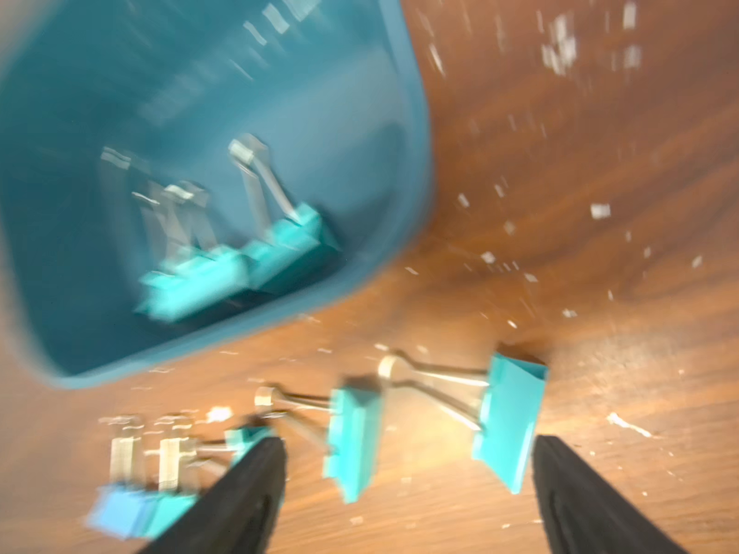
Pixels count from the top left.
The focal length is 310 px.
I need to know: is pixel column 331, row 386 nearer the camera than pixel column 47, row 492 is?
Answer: Yes
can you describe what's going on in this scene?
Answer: a robot gripper is reaching over a brown wood-look surface with several teal binder clips on it. a dark teal container in the upper left holds a couple more clips. the lower left of the view is quite blurry, and light reflects off the table.
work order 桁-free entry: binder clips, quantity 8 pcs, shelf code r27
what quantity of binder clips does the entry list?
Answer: 8 pcs
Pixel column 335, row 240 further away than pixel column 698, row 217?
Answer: Yes
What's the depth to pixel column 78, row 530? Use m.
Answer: 0.318 meters
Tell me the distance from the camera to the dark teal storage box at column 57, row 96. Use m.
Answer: 0.199 meters
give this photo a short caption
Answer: binder clips beside a bin
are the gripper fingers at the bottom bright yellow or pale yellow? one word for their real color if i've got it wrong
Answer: black
